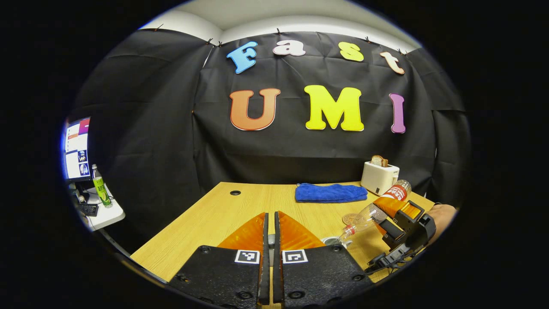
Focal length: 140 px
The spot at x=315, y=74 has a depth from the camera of 25.1 in.
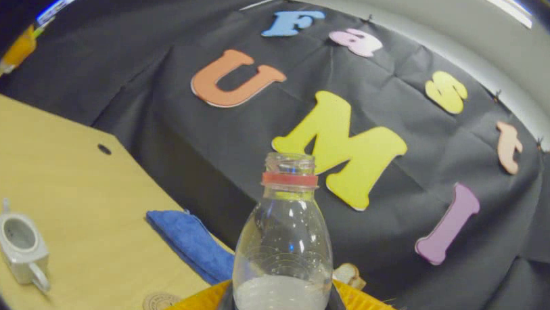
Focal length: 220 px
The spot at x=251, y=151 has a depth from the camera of 27.5 in.
